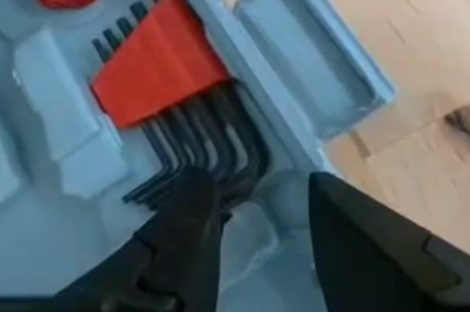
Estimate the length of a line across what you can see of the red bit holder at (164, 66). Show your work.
Physical size ~ 3.7 cm
Edge pixels: (95, 95), (204, 33)
Size in the image = sqrt((204 - 95)**2 + (95 - 33)**2) = 125 px
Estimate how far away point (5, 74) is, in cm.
16.1
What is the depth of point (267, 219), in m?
0.13
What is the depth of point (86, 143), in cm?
14.2
